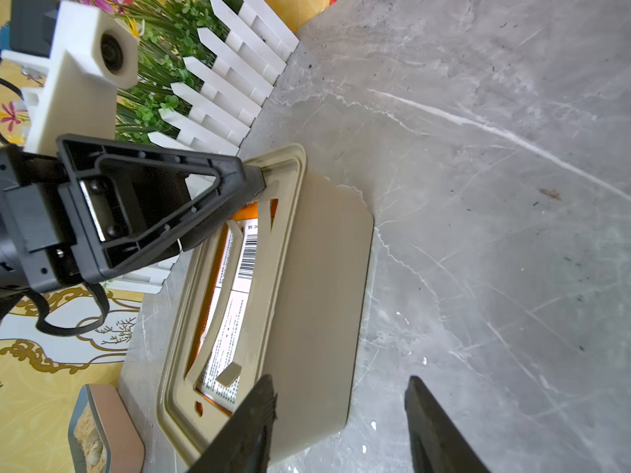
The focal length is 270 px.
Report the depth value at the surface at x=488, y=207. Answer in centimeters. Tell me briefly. The surface at x=488, y=207 sits 17.5 centimeters from the camera.
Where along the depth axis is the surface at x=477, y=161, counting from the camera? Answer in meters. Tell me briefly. From the lens, the surface at x=477, y=161 is about 0.188 meters away.
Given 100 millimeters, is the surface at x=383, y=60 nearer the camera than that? No.
